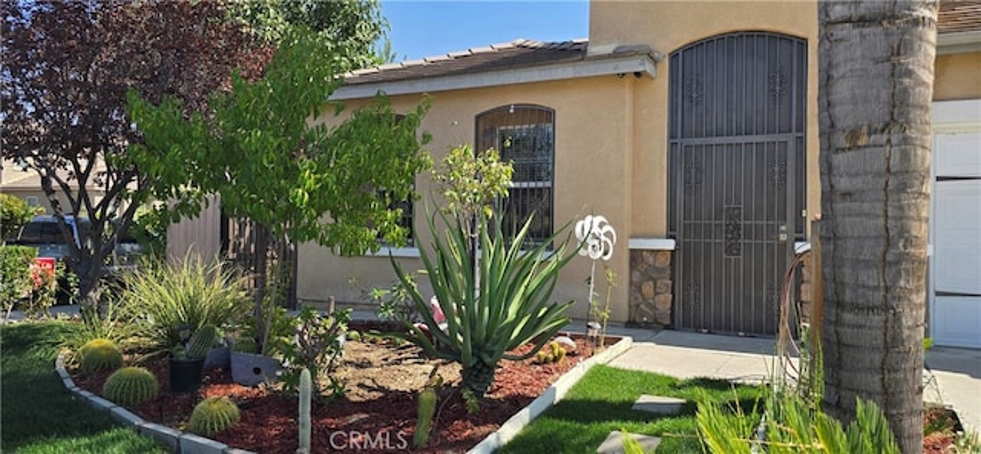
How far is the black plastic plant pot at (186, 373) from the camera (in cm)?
527.7
